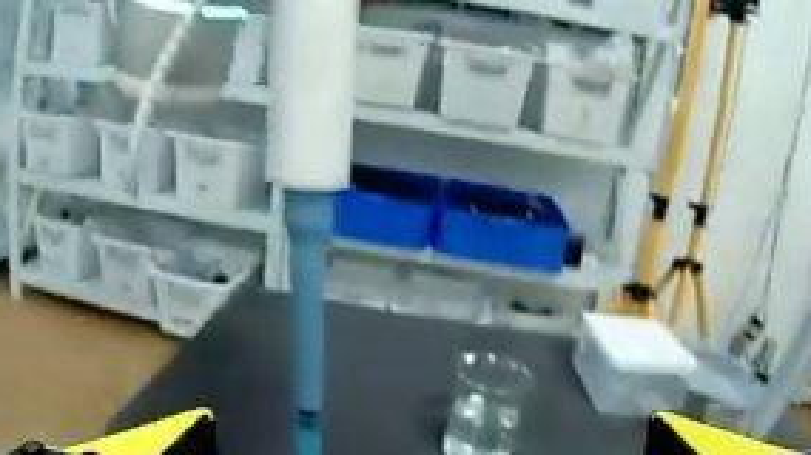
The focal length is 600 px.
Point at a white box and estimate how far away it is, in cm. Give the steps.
Pixel: (485, 78)
Endpoints: (445, 79), (524, 90)
Span in pixels = sqrt((524 - 445)**2 + (90 - 79)**2) = 80 px
Actual span ~ 23.8 cm
Depth = focal length * actual span / span in pixels = 600 * 23.8 / 80 = 178.5 cm
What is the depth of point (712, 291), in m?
2.493
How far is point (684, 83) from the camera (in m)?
1.694
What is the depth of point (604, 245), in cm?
241.0
